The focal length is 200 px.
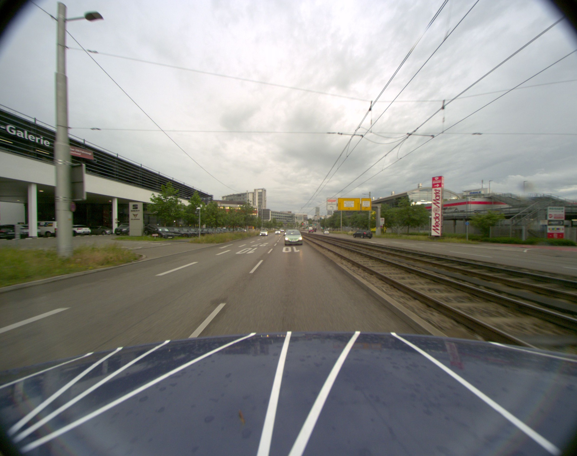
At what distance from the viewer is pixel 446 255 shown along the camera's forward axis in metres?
12.9

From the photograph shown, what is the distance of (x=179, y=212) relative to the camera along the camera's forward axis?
3243 cm

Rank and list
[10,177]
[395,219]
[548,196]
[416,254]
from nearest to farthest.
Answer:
[416,254]
[10,177]
[395,219]
[548,196]

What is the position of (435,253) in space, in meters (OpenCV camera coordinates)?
(9.71, 1.56, 13.50)

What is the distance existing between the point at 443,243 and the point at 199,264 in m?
27.1

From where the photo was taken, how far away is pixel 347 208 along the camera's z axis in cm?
4429

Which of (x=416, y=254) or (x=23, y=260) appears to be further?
(x=416, y=254)

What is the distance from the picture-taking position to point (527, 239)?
24.9m

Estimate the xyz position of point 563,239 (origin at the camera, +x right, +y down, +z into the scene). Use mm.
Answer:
(33034, 1081, 24442)

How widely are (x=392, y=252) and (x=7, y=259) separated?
1793 centimetres

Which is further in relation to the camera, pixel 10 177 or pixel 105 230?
pixel 105 230

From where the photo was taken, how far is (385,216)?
4640 cm

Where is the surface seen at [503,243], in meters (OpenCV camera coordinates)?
(28.04, 1.71, 26.61)

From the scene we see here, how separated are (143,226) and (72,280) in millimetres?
23359

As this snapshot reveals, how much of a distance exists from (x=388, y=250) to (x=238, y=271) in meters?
11.6

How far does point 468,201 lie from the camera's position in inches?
2216

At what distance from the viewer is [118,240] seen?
23152mm

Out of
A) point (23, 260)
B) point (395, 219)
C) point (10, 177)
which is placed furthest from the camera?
point (395, 219)

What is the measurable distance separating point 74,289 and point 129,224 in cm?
2562

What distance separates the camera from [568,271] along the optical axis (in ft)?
27.3

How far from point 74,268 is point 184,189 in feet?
166

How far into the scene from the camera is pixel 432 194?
31.2 m

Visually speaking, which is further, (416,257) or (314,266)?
(416,257)
